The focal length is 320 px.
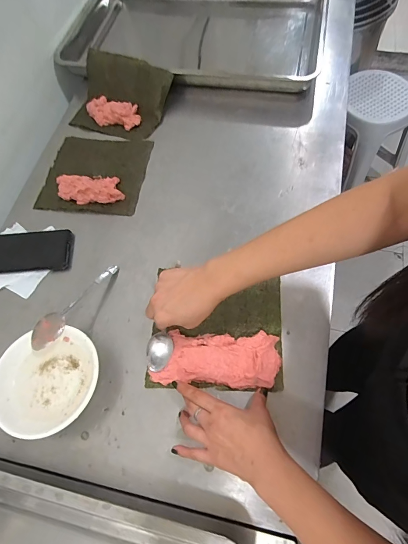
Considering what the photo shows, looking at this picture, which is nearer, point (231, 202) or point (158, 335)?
point (158, 335)

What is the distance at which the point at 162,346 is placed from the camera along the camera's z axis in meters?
0.452

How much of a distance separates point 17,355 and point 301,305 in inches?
16.86

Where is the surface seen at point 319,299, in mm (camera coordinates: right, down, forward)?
(183, 44, 500)

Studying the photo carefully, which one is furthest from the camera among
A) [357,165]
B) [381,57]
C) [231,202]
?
[381,57]

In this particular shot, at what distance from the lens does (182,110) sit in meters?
0.718

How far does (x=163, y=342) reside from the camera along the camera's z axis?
0.460m

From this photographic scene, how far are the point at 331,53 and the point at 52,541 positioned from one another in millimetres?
1002

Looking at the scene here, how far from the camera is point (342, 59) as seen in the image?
0.730 metres

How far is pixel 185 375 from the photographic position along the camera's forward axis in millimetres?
465

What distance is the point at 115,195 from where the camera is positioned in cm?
61.2

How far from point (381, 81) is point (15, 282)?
1333mm

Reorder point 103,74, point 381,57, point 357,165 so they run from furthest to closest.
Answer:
point 381,57 > point 357,165 > point 103,74

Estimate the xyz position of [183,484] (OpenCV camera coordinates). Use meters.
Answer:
(-0.026, 0.274, 0.418)

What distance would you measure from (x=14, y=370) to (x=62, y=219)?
0.277 meters

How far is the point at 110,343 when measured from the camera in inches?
20.24

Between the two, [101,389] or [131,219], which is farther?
[131,219]

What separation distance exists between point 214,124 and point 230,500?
65.6cm

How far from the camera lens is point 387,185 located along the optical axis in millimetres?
291

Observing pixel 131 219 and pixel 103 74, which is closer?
pixel 131 219

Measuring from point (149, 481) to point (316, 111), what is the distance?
0.726 meters

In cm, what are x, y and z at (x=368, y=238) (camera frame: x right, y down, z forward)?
(16.4, -3.3, 31.3)

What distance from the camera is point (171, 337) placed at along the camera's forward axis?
0.483 m
